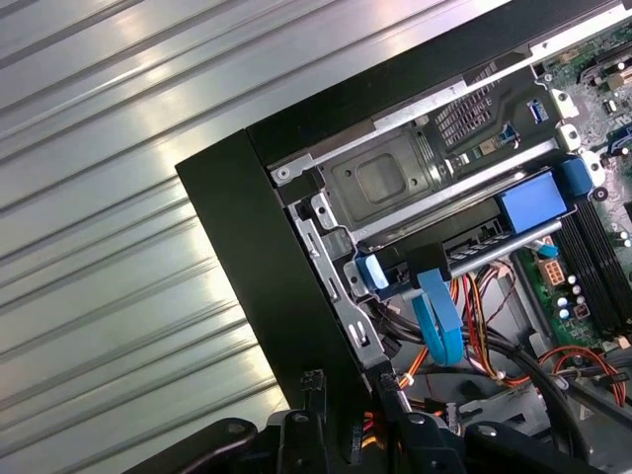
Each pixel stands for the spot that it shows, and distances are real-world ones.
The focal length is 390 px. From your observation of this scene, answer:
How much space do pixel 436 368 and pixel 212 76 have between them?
326 mm

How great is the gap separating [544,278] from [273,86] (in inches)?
11.27

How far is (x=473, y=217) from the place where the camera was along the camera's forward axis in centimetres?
19.1

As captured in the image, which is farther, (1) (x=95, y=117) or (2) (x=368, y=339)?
(1) (x=95, y=117)

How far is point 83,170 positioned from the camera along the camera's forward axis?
351 millimetres

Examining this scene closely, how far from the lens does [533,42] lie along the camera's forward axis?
17.1 centimetres

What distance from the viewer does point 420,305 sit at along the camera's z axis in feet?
0.62

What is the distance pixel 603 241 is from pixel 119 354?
43.4 centimetres

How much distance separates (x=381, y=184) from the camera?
1.126ft

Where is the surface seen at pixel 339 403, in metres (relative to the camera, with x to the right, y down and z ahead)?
(0.010, 0.072, 0.173)

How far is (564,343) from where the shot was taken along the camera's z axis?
33.0cm

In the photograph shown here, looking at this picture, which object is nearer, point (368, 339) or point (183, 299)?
point (368, 339)

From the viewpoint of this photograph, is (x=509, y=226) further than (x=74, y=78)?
No

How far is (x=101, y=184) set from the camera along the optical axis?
35.2cm

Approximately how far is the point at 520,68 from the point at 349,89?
8.8 cm

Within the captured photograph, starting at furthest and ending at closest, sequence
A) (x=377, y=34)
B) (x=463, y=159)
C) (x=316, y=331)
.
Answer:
(x=377, y=34)
(x=463, y=159)
(x=316, y=331)

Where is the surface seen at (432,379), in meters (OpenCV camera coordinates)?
(0.104, 0.123, 0.347)

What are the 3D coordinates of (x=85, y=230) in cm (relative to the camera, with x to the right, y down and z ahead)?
(-21.0, -1.0, 35.3)

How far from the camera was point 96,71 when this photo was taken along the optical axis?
34.6 cm

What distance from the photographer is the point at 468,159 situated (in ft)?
0.98

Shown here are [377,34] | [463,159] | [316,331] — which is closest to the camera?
[316,331]

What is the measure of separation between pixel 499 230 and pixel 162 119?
11.63 inches
